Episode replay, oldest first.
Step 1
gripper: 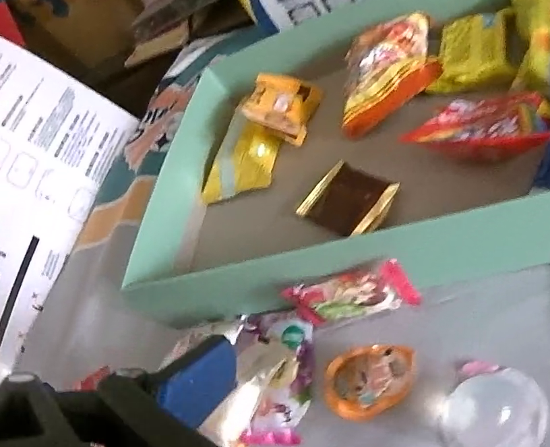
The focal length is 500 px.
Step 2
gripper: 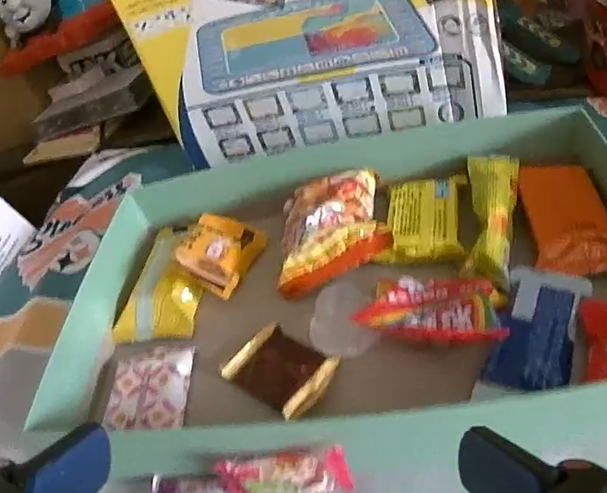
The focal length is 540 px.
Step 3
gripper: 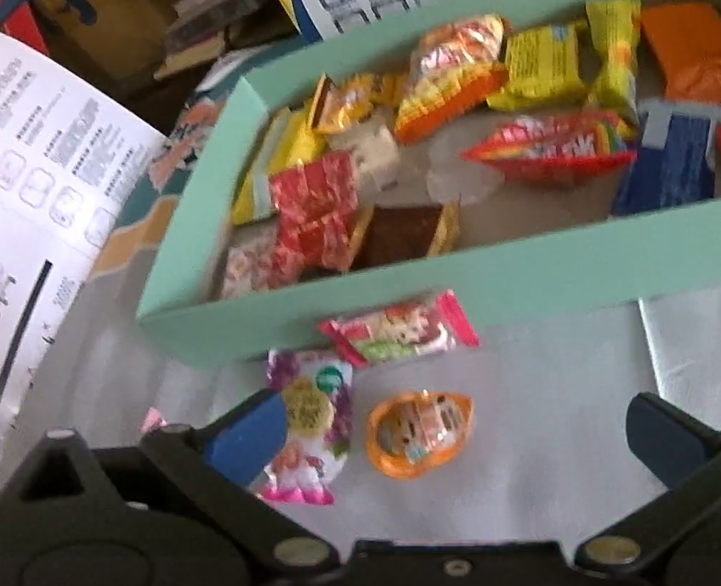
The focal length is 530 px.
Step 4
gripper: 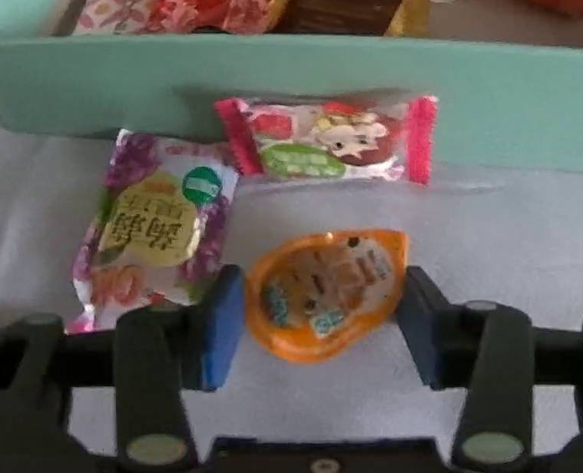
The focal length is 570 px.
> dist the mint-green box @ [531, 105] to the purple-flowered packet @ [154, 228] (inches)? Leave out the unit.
5.0
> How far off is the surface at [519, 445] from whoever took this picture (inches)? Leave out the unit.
2.3
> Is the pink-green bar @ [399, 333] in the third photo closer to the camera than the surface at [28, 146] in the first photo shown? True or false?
true
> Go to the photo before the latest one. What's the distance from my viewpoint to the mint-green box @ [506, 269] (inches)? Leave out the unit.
8.2
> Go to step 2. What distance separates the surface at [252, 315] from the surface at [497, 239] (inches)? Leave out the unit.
6.9
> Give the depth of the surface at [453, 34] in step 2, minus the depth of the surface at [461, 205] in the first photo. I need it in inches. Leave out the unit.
5.3
